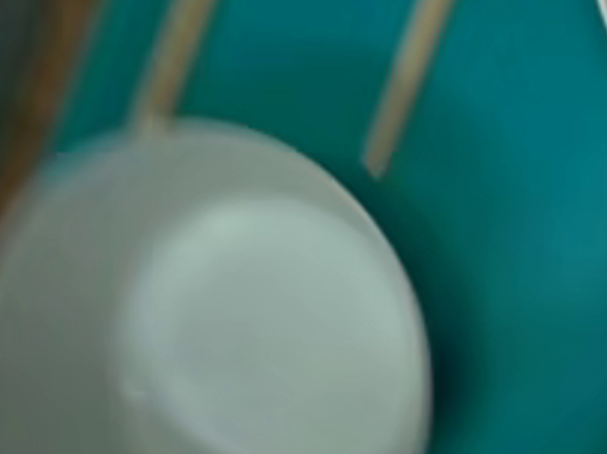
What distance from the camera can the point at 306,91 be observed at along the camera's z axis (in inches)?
9.92

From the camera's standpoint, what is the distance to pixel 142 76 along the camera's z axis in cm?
26.9

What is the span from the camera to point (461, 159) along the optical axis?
0.778ft

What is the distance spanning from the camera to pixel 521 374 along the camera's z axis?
23.2cm

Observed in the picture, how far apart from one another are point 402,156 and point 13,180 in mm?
112

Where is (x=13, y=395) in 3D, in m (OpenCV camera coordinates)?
(-0.069, 0.042, 0.257)

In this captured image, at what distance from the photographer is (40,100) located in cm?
28.7

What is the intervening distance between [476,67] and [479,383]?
78 millimetres

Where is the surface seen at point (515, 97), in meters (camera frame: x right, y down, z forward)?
(0.051, -0.032, 0.233)

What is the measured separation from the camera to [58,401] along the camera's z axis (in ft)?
0.86

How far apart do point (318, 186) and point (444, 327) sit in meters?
0.05

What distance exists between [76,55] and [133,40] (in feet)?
0.07

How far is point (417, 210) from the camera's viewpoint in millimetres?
241

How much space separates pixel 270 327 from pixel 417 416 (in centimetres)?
4.6

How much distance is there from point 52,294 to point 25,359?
18 millimetres

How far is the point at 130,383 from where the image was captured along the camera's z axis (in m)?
0.26

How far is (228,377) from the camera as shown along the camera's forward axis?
254 millimetres

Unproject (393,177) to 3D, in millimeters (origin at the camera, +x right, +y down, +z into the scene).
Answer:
(23, -12, 244)
